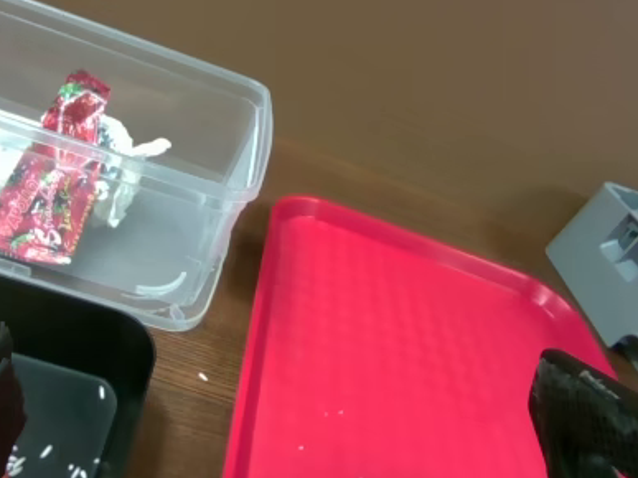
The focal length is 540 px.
Question: Test item: indicate whether the red tray at (401, 328) is located left or right of the gripper. Answer in a sentence.
Answer: I'd say right.

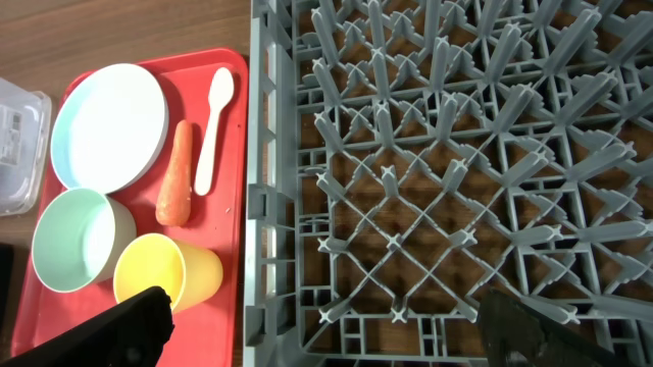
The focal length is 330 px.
Question: Test item: indicate whether the cup at (85, 232) is located left or right of the gripper. Answer in a sentence.
Answer: I'd say left.

